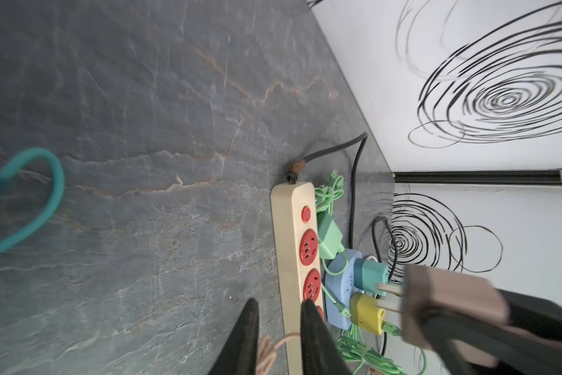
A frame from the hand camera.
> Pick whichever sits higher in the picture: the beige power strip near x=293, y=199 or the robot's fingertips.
the beige power strip near x=293, y=199
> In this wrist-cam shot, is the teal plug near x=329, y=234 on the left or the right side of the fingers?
right
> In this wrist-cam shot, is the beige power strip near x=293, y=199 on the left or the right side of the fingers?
right
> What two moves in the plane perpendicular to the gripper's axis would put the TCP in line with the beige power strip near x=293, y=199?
right by 0.012 metres / down by 0.026 metres
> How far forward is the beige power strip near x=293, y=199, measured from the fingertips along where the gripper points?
0.127 metres
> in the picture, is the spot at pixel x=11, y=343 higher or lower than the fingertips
lower
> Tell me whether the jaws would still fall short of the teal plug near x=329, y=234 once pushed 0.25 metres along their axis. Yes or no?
no
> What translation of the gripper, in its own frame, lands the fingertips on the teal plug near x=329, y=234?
right by 0.064 metres / down by 0.097 metres / forward by 0.162 metres
